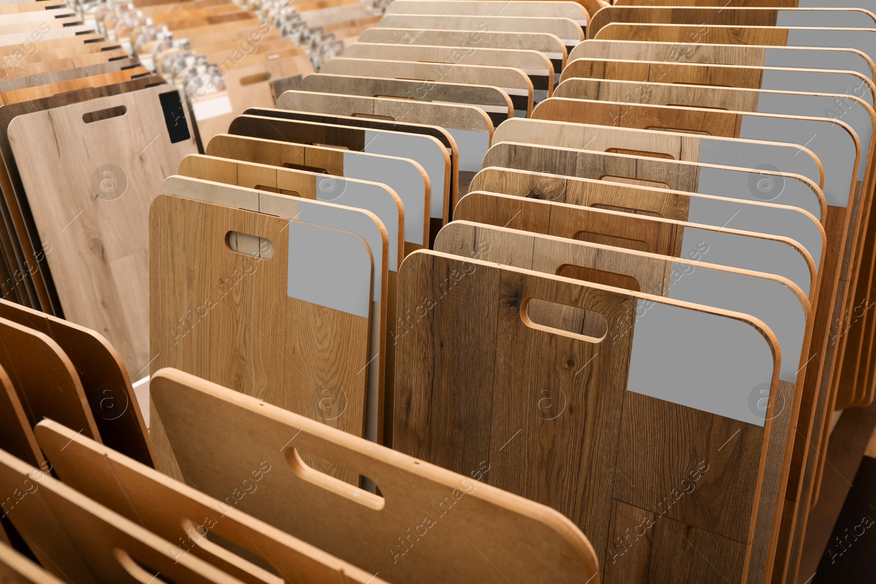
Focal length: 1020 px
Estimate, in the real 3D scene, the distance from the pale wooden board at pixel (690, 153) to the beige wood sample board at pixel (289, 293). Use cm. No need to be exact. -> 57
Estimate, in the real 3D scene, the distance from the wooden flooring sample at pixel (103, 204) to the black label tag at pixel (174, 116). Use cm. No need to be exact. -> 25
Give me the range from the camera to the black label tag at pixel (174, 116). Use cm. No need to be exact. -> 219
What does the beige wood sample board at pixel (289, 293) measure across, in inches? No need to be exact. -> 16
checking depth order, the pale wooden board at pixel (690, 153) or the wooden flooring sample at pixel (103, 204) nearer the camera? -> pale wooden board
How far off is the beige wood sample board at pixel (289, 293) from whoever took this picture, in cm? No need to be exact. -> 137
